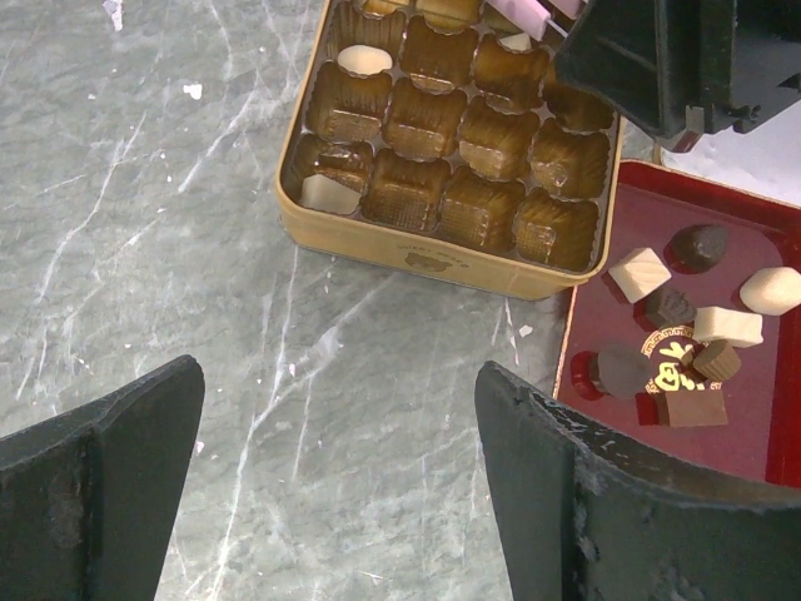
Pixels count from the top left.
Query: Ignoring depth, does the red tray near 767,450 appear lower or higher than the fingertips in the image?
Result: lower
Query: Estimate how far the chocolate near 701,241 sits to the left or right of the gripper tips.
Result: right by 220 mm
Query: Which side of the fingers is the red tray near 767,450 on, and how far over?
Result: right by 261 mm
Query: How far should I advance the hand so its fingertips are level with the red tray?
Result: 62 mm
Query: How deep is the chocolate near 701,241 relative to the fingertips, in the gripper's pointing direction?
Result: 165 mm
